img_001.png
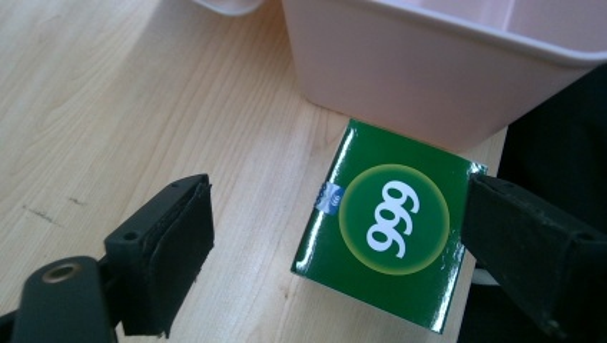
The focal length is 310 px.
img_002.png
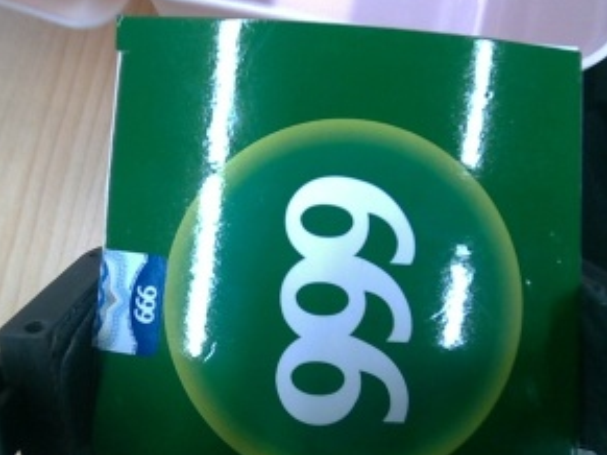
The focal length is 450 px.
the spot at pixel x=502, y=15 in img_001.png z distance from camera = 13 inches.
